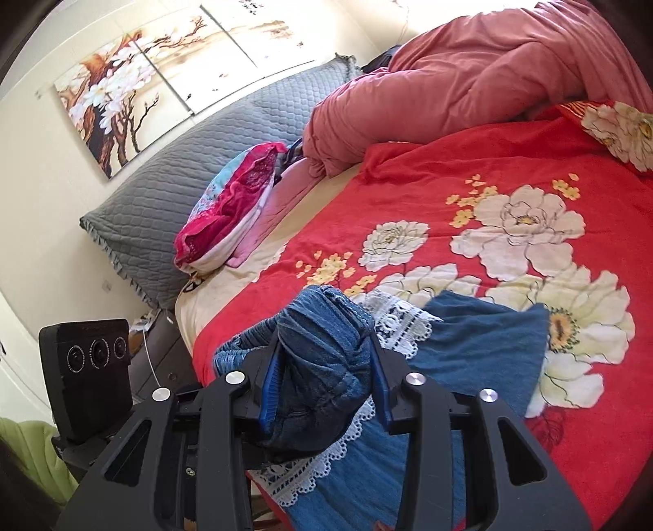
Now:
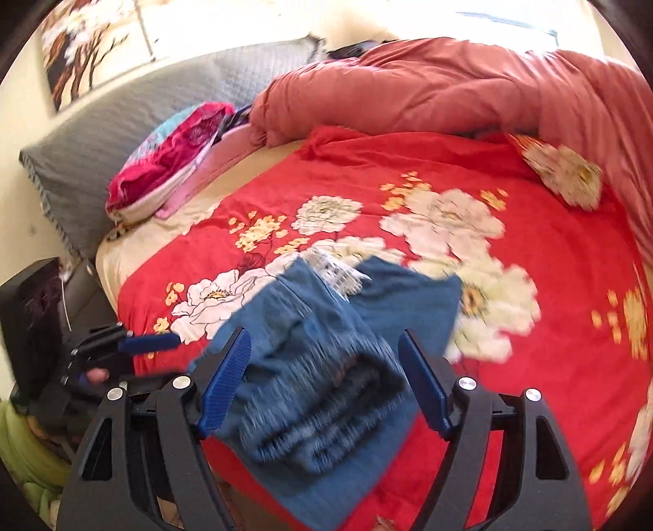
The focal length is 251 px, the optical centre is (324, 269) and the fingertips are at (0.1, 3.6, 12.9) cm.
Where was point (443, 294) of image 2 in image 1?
[527, 332]
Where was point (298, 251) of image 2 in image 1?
[366, 292]
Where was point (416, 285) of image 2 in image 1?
[494, 323]
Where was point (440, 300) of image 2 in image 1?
[524, 340]
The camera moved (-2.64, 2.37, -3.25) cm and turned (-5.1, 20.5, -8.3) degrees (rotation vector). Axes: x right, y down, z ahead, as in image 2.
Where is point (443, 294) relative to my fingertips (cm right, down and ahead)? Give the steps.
In image 1: (527, 332)
Lens distortion: too large to triangulate
Depth by eye: about 20.4 cm
Right of the camera: about 10.6 cm
Down from the camera: about 2.2 cm
From the fingertips = (right, down, depth) - fingertips = (10.6, 2.2, 20.4) - (0.1, 3.6, 12.9) = (10.5, -1.4, 7.5) cm
Between the fingers? no
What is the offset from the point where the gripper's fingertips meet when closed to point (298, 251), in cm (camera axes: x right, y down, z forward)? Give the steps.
In image 1: (366, 292)
Lens distortion: small
With the camera's turn undone = (366, 292) rotated by (5.1, -20.5, 8.3) degrees = (273, 269)
Disparity in x = 273 - 298 = -25 px
Pixels from centre = 273 - 324 = -51 px
Depth = (focal length * move right - pixels from centre * move ahead) / disparity = (251 * (-2.64) - (-51) * (-3.25)) / (-25) = (-662.64 - 165.75) / (-25) = -828.39 / (-25) = 33.1 cm
Right of the camera = (x - centre x) * depth / focal length = (298 - 324) * 33.1 / 251 = -3.4 cm
Down from the camera = (y - centre y) * depth / focal length = (251 - 269) * 33.1 / 251 = -2.4 cm
From the fingertips = (right, down, depth) - fingertips = (-3.4, -2.4, 33.1) - (0.1, 3.6, 12.9) = (-3.5, -6.0, 20.2) cm
Between the fingers? no
